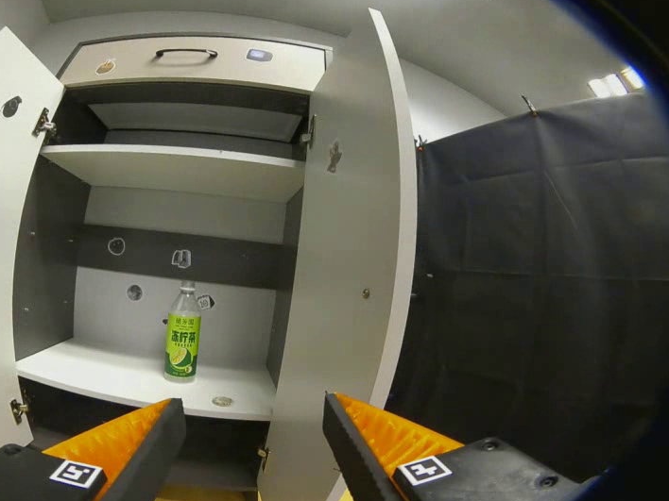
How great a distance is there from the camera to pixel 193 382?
1.545 feet

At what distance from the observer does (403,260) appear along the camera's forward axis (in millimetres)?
199

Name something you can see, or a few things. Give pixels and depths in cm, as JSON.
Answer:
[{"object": "bottle", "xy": [182, 338], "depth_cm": 45.5}]

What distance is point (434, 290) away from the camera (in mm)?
1151

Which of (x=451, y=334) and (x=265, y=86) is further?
(x=451, y=334)

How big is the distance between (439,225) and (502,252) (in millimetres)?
331

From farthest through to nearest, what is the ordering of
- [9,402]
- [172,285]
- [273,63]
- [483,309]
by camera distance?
[483,309], [172,285], [273,63], [9,402]

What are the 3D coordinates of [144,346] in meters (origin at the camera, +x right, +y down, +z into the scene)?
(-0.433, 0.261, 0.572)

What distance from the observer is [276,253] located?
2.389ft

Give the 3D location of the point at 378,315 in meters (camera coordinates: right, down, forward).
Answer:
(0.032, 0.050, 0.205)

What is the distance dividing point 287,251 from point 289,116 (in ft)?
1.080

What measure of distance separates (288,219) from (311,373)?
44.7 cm

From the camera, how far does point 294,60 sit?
1.525 ft

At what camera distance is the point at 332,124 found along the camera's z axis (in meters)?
0.353

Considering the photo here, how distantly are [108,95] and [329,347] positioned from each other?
60.6 centimetres

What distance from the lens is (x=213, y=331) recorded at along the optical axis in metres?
0.650

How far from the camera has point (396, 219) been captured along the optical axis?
205mm

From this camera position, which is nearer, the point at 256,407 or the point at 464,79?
the point at 256,407
